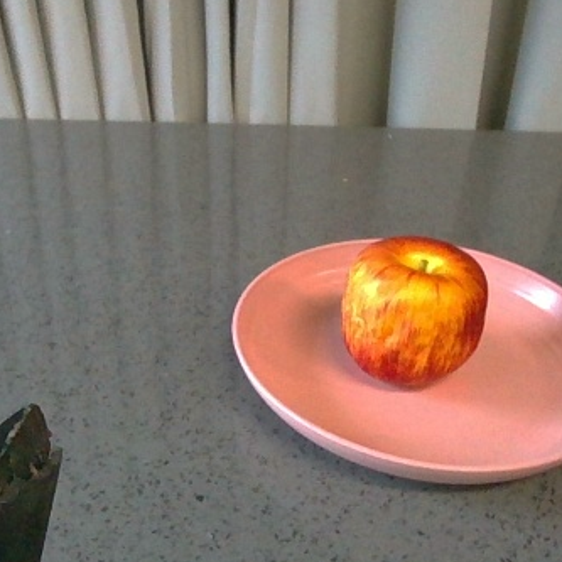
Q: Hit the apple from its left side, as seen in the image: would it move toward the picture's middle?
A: no
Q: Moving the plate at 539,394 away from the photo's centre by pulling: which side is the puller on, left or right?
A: right
